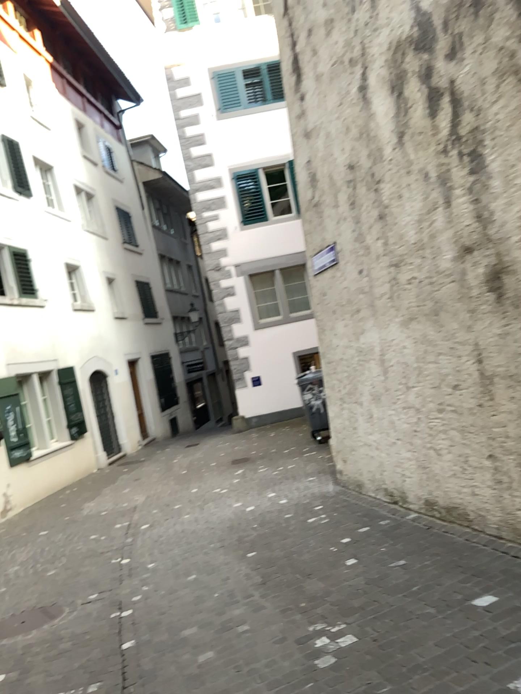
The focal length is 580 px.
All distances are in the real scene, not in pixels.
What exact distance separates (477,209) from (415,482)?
8.00ft

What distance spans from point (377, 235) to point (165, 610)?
3.34 m

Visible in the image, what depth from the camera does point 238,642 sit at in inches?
134

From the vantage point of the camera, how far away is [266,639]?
10.9 feet

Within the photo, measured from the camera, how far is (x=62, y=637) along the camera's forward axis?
4.25 meters

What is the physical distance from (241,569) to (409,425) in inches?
71.3

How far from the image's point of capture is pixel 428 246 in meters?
4.06

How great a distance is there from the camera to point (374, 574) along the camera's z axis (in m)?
3.82

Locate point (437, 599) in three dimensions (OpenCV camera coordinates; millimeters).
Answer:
(976, 1428, 3201)

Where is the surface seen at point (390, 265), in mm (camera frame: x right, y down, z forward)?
(1057, -594, 4684)

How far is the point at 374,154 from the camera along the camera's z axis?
15.4 ft

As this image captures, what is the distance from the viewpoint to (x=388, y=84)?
4.33 metres

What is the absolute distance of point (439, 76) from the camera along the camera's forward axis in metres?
3.63

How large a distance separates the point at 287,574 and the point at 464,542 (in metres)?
1.28

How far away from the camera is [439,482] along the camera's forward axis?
447 centimetres

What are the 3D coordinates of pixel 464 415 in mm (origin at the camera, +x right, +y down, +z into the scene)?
(1400, 516, 3984)

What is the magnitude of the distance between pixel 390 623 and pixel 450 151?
9.07 feet
